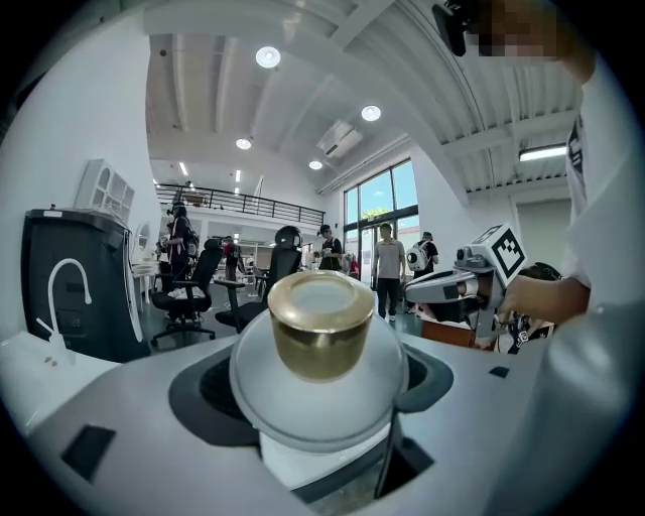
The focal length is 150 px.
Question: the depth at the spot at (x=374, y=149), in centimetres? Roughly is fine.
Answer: 416 centimetres

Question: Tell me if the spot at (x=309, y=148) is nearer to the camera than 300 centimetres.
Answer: no

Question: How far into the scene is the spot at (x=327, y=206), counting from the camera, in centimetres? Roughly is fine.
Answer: 666 centimetres

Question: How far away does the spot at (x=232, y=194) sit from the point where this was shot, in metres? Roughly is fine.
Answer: 5.04 metres

